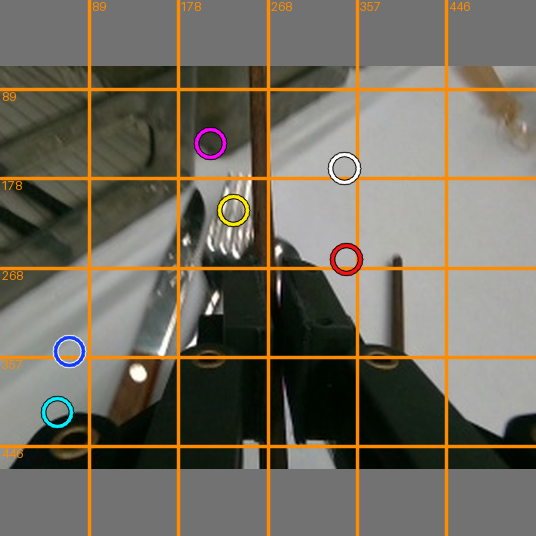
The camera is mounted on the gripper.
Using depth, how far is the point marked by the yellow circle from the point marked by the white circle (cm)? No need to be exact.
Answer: 8
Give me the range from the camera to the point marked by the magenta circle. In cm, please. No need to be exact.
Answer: 25
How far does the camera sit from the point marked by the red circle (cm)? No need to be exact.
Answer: 23
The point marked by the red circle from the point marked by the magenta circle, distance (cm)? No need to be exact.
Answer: 11
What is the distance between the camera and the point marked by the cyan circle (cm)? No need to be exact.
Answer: 15
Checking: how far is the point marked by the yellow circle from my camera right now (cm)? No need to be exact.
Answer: 23
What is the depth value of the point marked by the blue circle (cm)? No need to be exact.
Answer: 17
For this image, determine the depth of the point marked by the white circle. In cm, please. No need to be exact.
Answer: 27
